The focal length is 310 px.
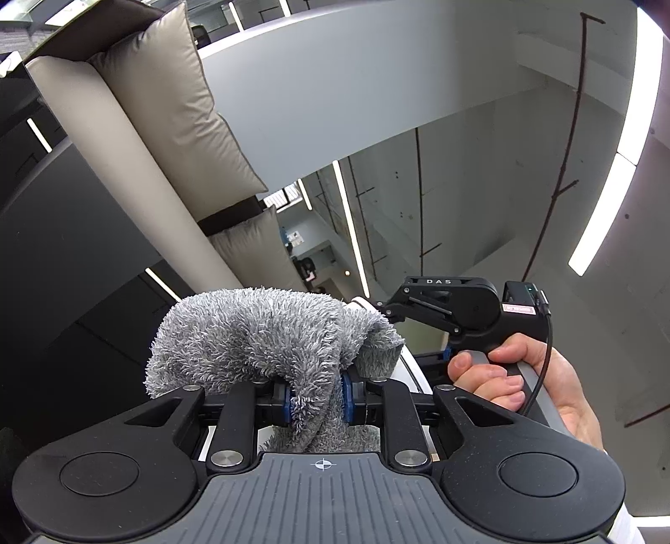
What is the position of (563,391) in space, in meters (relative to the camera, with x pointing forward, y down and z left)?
(0.173, 0.072, -0.183)

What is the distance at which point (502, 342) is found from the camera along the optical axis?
0.23 metres

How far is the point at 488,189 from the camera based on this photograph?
158.75 inches

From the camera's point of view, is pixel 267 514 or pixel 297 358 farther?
pixel 297 358

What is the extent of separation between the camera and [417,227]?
643.6cm

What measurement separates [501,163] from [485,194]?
2.353ft

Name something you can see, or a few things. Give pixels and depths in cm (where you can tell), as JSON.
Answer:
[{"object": "white container", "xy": [413, 368]}, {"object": "fluffy grey cloth", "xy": [260, 331], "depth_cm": 10.9}]

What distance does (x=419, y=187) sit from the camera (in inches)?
209.51

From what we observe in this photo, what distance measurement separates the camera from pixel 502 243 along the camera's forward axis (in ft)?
14.63

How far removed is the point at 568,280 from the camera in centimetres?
325.7

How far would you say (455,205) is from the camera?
495.0 centimetres

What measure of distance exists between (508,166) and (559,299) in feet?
6.41

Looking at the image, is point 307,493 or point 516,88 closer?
point 307,493

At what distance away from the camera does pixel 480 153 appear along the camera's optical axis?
12.154 ft

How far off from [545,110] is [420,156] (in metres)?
2.60

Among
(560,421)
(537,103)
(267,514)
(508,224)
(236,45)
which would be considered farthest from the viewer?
(508,224)

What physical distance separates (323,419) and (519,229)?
497.4cm

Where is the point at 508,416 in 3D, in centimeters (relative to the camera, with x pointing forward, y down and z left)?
(7.3, 3.5, -5.5)
